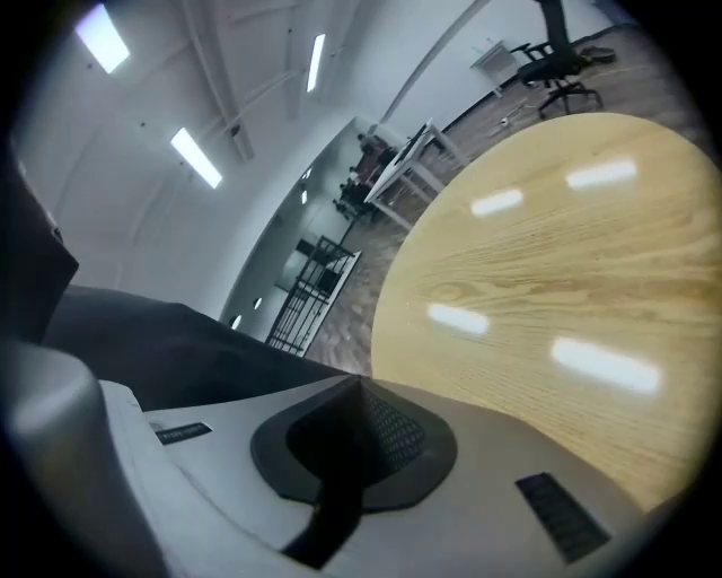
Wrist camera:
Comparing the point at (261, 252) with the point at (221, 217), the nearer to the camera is the point at (221, 217).
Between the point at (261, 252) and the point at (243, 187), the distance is 5.9 ft.
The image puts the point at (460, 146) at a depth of 4.5 ft.
